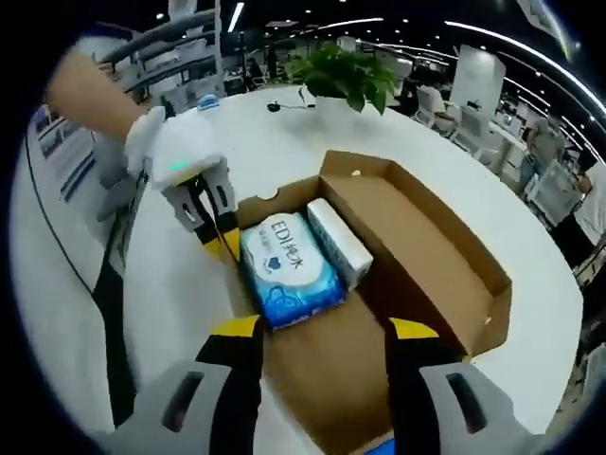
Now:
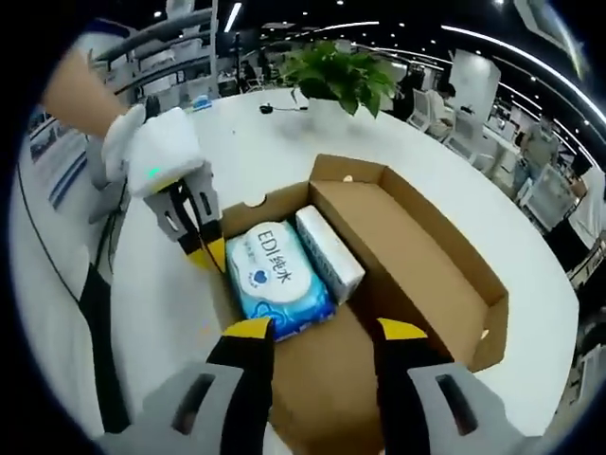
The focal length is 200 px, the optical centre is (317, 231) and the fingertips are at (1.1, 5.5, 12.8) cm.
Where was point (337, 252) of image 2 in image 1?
[347, 240]
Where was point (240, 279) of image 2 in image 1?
[254, 265]
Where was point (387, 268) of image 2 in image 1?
[395, 255]
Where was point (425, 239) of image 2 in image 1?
[431, 229]
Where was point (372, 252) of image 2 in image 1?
[380, 240]
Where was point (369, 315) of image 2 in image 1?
[378, 299]
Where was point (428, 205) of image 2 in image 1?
[434, 197]
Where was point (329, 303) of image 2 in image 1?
[339, 288]
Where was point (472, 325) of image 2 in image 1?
[477, 311]
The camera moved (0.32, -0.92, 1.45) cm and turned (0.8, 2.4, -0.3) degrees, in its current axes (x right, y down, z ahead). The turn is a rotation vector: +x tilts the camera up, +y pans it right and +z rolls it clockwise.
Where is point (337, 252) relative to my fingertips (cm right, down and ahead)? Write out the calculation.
In image 1: (347, 240)
Lens distortion: too large to triangulate
Depth by eye ≈ 21.8 cm
Right of the camera = (x - centre x) × depth / focal length = (337 - 317) × 21.8 / 200 = 2.2 cm
Down from the camera = (y - centre y) × depth / focal length = (252 - 231) × 21.8 / 200 = 2.3 cm
From the fingertips = (right, down, depth) - fingertips = (2.2, 2.3, 21.8) - (1.1, 5.5, 12.8) = (1.1, -3.2, 9.0) cm
If I closed now, would that point be between the fingertips? no
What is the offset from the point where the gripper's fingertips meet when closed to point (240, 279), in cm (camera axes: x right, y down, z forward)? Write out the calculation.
In image 1: (254, 265)
Lens distortion: too large to triangulate
Depth by eye ≈ 19.4 cm
Right of the camera ≈ -8.1 cm
Down from the camera ≈ 5.0 cm
From the fingertips = (right, down, depth) - fingertips = (-8.1, 5.0, 19.4) - (1.1, 5.5, 12.8) = (-9.2, -0.5, 6.6) cm
If I closed now, would that point be between the fingertips? no
